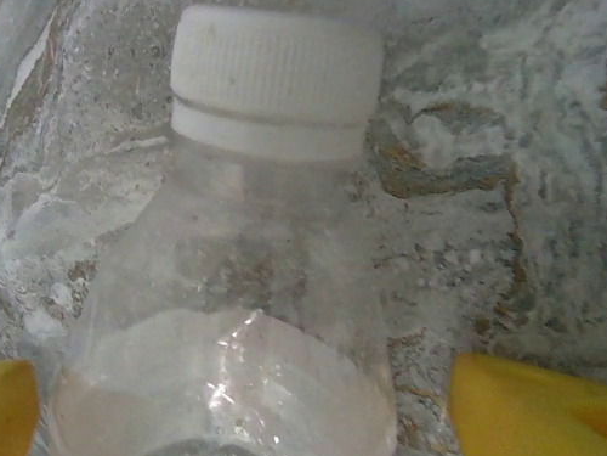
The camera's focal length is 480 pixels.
Q: The bottle sideways from the fingers: how far?
A: Looks like 0.4 cm to the right.
Q: Work out how far the bottle is from the camera's viewpoint.
A: Close to 6.7 cm.
Q: The bottle: does the gripper go up or down in its camera picture to point straight at it?
A: In the picture, up.
